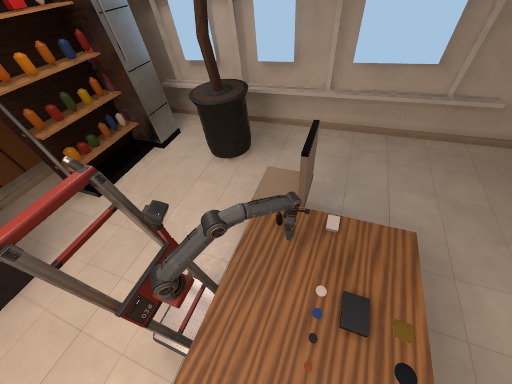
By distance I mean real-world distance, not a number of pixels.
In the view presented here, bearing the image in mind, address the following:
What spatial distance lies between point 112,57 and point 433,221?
429.2 cm

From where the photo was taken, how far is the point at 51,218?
9.519 ft

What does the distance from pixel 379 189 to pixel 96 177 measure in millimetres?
2832

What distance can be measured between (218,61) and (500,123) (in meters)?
4.148

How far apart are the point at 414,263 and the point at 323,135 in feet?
8.729

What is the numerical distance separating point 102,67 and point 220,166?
2.065 metres

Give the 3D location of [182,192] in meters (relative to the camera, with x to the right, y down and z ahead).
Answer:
(-1.015, 0.007, 2.994)

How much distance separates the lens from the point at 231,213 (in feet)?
3.179

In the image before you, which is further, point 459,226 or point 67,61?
point 67,61

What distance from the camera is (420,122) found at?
3210 millimetres

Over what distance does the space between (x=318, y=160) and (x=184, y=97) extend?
3.054 meters

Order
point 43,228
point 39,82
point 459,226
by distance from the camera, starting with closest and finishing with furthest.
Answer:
point 459,226 < point 39,82 < point 43,228

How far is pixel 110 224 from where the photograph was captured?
8.962ft

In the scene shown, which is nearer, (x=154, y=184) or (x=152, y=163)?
(x=154, y=184)

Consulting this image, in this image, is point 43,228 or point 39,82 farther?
point 43,228

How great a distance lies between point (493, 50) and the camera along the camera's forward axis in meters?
2.429

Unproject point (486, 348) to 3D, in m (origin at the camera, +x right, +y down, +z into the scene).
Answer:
(1.688, 1.146, 1.588)

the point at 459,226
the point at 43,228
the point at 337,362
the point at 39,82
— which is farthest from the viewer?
the point at 43,228

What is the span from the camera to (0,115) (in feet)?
7.794

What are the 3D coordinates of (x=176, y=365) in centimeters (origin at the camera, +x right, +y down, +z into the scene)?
(-62.2, 135.9, 169.8)

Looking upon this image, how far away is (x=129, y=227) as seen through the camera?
8.759ft

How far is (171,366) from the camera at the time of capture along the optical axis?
5.567 feet

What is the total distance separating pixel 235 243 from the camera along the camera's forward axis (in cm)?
237.7
